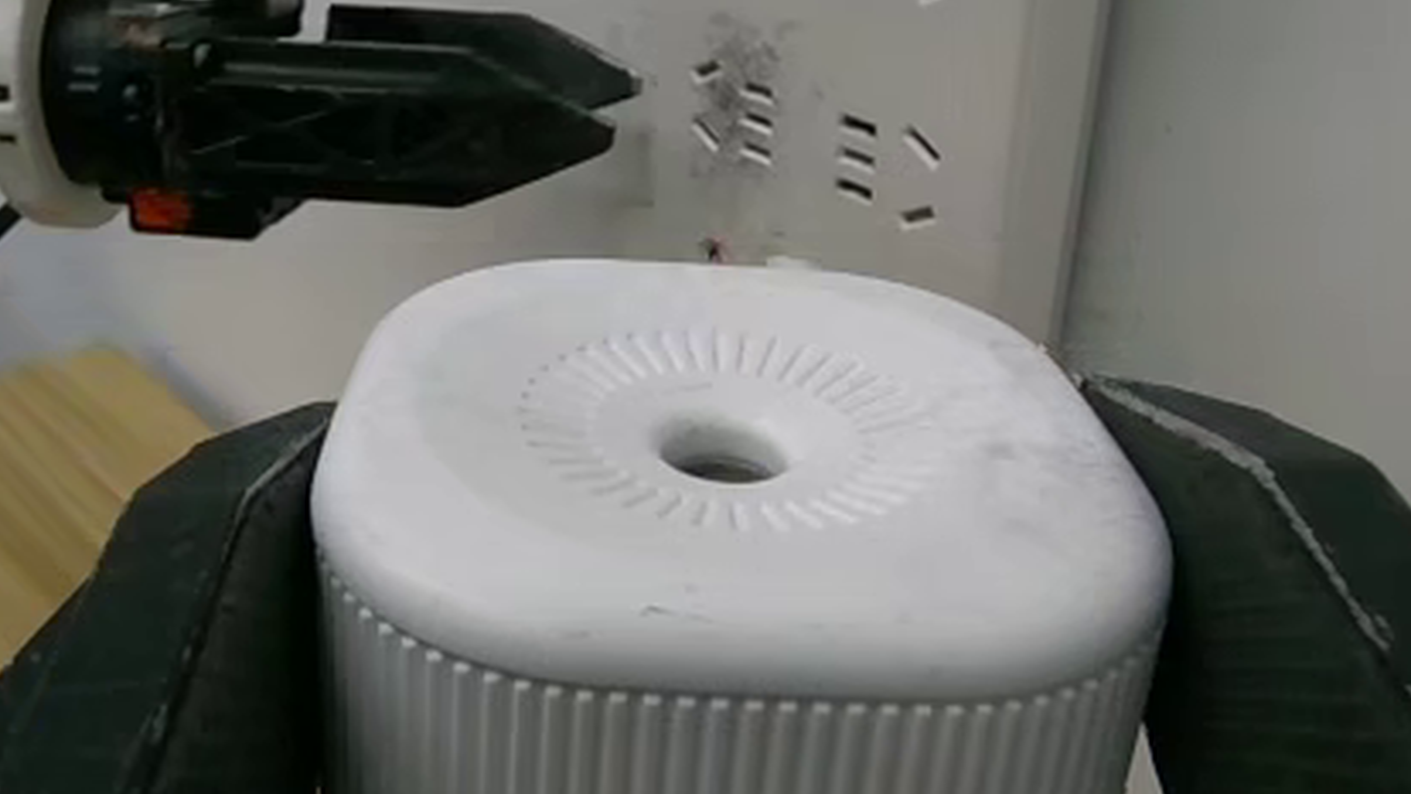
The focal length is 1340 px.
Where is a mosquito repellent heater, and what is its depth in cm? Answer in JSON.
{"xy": [737, 608], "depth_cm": 7.1}
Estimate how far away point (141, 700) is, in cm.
6.4
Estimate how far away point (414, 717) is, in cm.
7.5
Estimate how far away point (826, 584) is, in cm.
7.4
